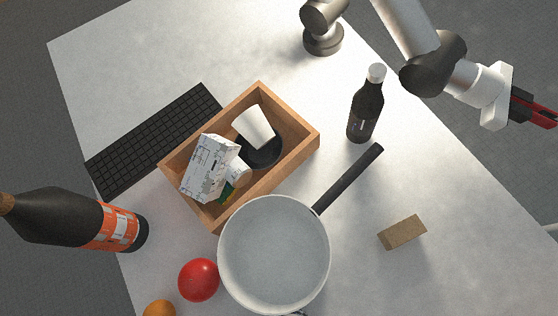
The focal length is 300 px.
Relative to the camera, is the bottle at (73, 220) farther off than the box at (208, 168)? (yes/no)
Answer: no
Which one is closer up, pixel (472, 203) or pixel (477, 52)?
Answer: pixel (472, 203)
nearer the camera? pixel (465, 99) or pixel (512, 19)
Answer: pixel (465, 99)
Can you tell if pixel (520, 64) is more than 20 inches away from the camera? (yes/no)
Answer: yes
